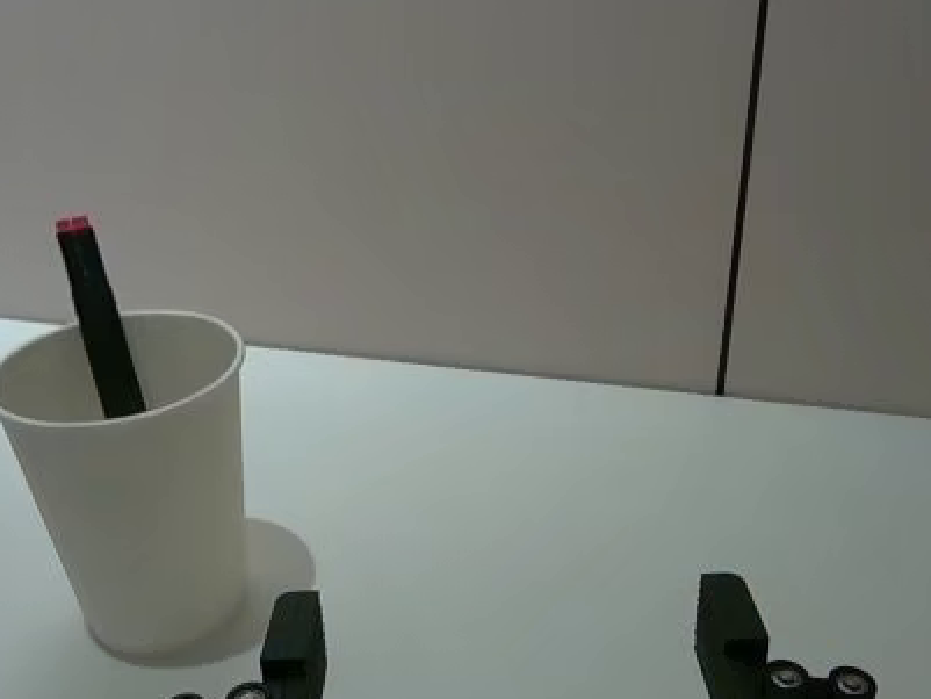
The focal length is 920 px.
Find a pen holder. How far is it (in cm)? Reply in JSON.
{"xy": [142, 481], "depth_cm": 30.8}
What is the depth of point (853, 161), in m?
0.444
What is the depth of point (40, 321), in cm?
63.2
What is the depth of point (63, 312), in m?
0.624
